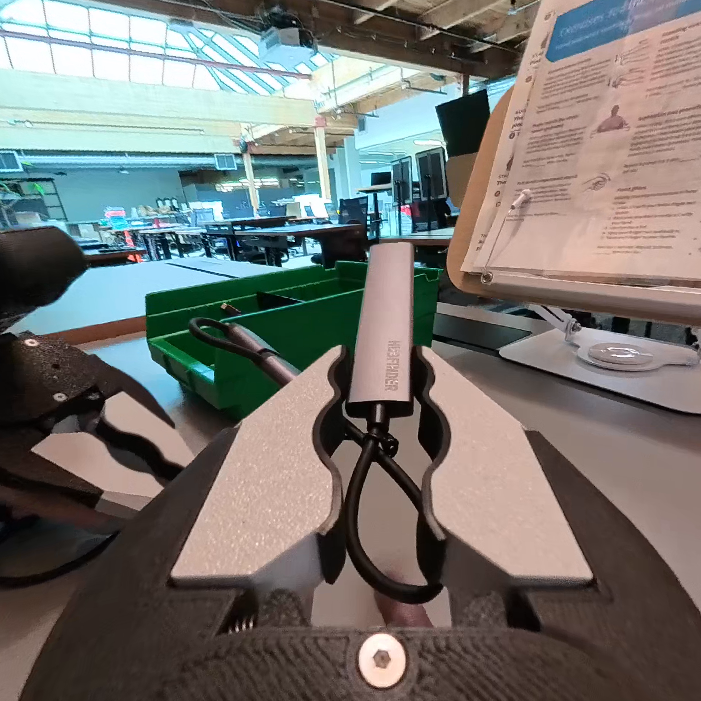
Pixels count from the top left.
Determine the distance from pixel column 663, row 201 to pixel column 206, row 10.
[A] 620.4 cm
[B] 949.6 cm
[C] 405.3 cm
[A] 620.4 cm
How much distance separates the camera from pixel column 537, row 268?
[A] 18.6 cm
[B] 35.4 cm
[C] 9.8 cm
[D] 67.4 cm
[B] 35.4 cm
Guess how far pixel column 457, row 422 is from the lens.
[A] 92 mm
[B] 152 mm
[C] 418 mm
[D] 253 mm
[A] 92 mm
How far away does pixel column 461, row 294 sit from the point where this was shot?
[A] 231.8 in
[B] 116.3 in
[B] 116.3 in
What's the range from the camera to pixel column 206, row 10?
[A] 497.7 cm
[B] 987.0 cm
[A] 497.7 cm
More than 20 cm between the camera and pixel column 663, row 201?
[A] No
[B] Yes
[B] Yes
